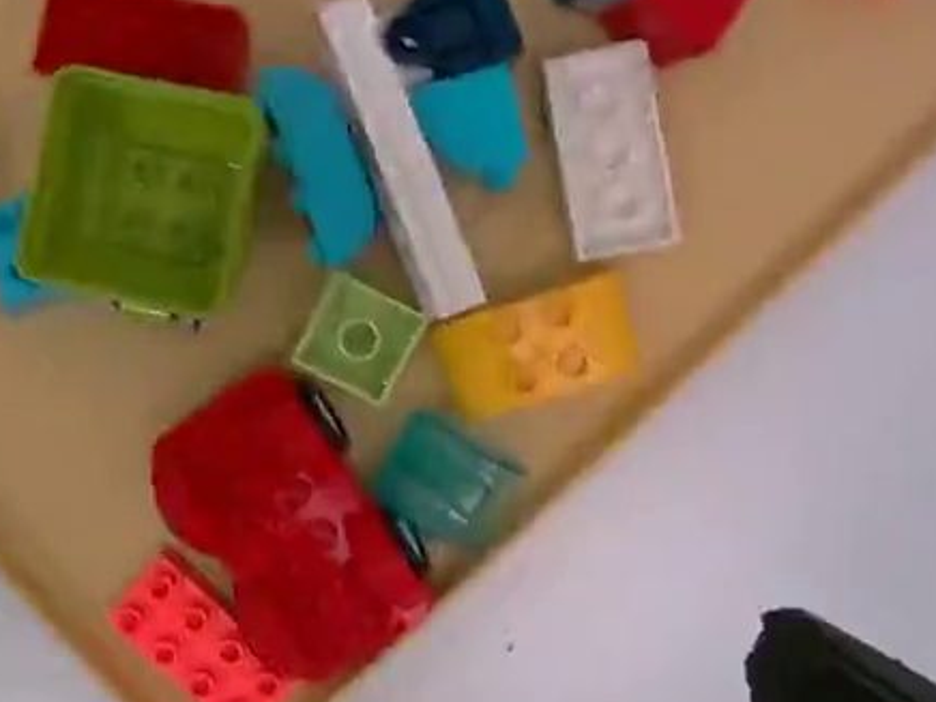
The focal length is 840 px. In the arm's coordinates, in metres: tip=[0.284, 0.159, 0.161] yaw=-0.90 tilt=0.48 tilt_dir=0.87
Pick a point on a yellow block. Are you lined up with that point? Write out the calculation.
Yellow block: pixel (542, 351)
Where the gripper would land: (406, 472)
Offset right in the picture: about 0.043 m
Offset up in the picture: about 0.038 m
Picture right, in the arm's axes = (cos(yaw), sin(yaw)) = (cos(-0.90), sin(-0.90)) = (0.622, -0.783)
Picture up, in the arm's axes = (-sin(yaw), cos(yaw)) = (0.783, 0.622)
Move = offset right * picture right + offset up * picture up = 0.043 * (0.622, -0.783) + 0.038 * (0.783, 0.622) = (0.056, -0.010) m
New position = tip + move = (0.284, 0.159) + (0.056, -0.010) = (0.340, 0.149) m
Length of the move = sqrt(0.056^2 + (-0.010)^2) = 0.057 m
Lined up (within 0.02 m)? 0.057 >= 0.02, so no
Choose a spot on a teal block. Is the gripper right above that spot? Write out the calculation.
Teal block: pixel (447, 479)
Where the gripper would land: (406, 472)
Offset right in the picture: about 0.014 m
Offset up in the picture: about -0.002 m
Picture right, in the arm's axes = (cos(yaw), sin(yaw)) = (cos(-0.90), sin(-0.90)) = (0.622, -0.783)
Picture up, in the arm's axes = (-sin(yaw), cos(yaw)) = (0.783, 0.622)
Move = offset right * picture right + offset up * picture up = 0.014 * (0.622, -0.783) + (-0.002) * (0.783, 0.622) = (0.007, -0.012) m
New position = tip + move = (0.284, 0.159) + (0.007, -0.012) = (0.291, 0.147) m
Length of the move = sqrt(0.007^2 + (-0.012)^2) = 0.014 m
Lined up (within 0.02 m)? 0.014 < 0.02, so yes
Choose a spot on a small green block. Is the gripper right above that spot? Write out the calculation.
Small green block: pixel (361, 338)
Where the gripper would land: (406, 472)
Offset right in the picture: about -0.013 m
Offset up in the picture: about 0.043 m
Picture right, in the arm's axes = (cos(yaw), sin(yaw)) = (cos(-0.90), sin(-0.90)) = (0.622, -0.783)
Picture up, in the arm's axes = (-sin(yaw), cos(yaw)) = (0.783, 0.622)
Move = offset right * picture right + offset up * picture up = -0.013 * (0.622, -0.783) + 0.043 * (0.783, 0.622) = (0.026, 0.037) m
New position = tip + move = (0.284, 0.159) + (0.026, 0.037) = (0.310, 0.196) m
Length of the move = sqrt(0.026^2 + 0.037^2) = 0.045 m
Lined up (within 0.02 m)? 0.045 >= 0.02, so no
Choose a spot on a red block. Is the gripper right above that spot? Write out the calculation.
Red block: pixel (205, 645)
Where the gripper would land: (406, 472)
Offset right in the picture: about -0.068 m
Offset up in the picture: about -0.060 m
Picture right, in the arm's axes = (cos(yaw), sin(yaw)) = (cos(-0.90), sin(-0.90)) = (0.622, -0.783)
Picture up, in the arm's axes = (-sin(yaw), cos(yaw)) = (0.783, 0.622)
Move = offset right * picture right + offset up * picture up = -0.068 * (0.622, -0.783) + (-0.060) * (0.783, 0.622) = (-0.089, 0.016) m
New position = tip + move = (0.284, 0.159) + (-0.089, 0.016) = (0.195, 0.175) m
Length of the move = sqrt((-0.089)^2 + 0.016^2) = 0.090 m
Lined up (within 0.02 m)? 0.090 >= 0.02, so no
